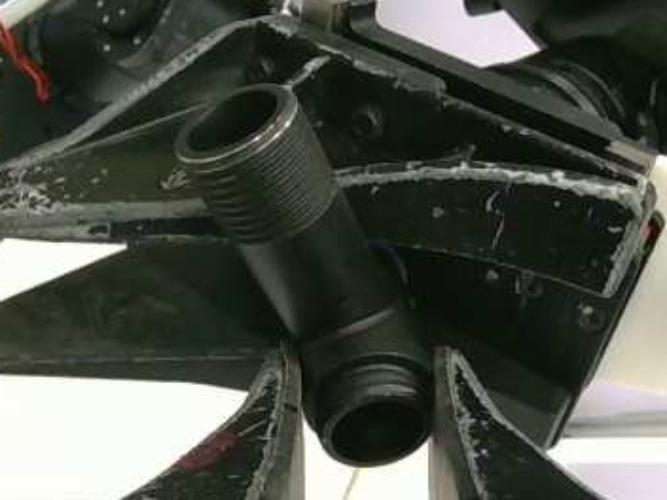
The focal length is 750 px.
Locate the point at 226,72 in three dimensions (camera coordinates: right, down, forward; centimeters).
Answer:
(-2.3, -3.9, 16.9)

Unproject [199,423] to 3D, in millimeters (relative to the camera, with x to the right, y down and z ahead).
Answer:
(-90, 118, 511)

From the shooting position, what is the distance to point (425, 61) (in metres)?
0.16

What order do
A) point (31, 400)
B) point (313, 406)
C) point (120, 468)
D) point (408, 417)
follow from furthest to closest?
point (120, 468) > point (31, 400) > point (313, 406) > point (408, 417)

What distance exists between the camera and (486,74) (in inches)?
6.38

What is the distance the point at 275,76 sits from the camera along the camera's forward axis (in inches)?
6.68

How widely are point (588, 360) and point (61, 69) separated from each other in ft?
1.23

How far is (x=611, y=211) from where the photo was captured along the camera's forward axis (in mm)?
130

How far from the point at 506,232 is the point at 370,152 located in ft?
0.13

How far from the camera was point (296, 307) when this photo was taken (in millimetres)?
129

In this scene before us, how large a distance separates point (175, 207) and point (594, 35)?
162mm

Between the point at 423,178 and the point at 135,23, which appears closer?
the point at 423,178

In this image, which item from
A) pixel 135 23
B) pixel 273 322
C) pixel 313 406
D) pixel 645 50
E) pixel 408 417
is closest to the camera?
pixel 408 417

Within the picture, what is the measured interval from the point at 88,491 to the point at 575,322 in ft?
1.20

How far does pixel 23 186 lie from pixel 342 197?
0.06m

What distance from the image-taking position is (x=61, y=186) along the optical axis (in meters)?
0.14

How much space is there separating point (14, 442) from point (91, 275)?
0.971 ft

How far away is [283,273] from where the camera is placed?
0.408ft

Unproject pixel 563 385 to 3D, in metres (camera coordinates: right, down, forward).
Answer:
(0.052, 0.030, 0.163)

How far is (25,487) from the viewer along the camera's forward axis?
16.22 inches

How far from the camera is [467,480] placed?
84 millimetres

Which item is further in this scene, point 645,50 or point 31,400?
point 31,400

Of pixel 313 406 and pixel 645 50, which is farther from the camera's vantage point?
pixel 645 50
